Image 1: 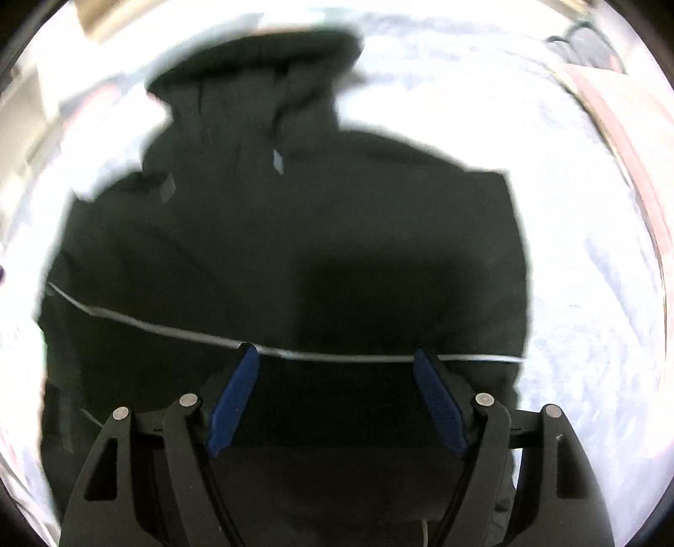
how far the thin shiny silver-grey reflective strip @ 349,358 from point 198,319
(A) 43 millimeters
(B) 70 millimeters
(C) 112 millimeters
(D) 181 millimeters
(C)

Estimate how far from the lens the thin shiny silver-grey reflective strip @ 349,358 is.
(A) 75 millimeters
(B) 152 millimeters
(B)

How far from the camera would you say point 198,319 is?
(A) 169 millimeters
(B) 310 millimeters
(A)

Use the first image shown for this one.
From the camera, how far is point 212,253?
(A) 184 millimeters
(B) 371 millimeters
(A)

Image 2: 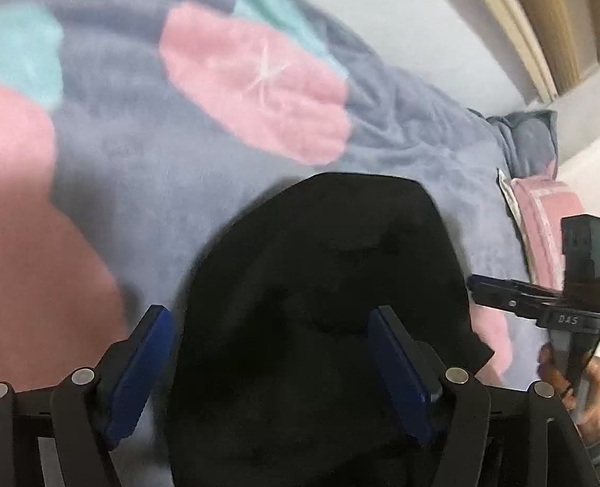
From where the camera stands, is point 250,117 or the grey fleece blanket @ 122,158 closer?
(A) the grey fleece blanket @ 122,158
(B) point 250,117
(A)

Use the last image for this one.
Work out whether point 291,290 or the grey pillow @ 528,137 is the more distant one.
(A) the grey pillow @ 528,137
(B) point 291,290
(A)

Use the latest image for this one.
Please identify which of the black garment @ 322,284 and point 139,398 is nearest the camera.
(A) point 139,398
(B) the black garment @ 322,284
(A)

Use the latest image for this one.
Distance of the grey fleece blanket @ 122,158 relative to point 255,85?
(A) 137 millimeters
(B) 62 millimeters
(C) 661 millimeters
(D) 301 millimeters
(A)

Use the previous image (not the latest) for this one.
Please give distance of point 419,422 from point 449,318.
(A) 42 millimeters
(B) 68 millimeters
(B)

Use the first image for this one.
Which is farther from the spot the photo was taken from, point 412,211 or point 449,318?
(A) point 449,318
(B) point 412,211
(B)

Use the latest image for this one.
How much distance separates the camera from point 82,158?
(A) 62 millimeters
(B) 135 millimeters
(B)

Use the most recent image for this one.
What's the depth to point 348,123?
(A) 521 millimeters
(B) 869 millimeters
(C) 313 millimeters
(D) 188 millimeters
(C)

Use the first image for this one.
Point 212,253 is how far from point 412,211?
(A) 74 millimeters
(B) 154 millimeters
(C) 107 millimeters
(B)

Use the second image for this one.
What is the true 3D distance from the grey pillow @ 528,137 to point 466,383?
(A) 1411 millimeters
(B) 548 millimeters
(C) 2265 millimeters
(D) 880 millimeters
(D)

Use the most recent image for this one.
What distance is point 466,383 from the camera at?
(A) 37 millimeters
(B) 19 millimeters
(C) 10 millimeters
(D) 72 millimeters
(D)

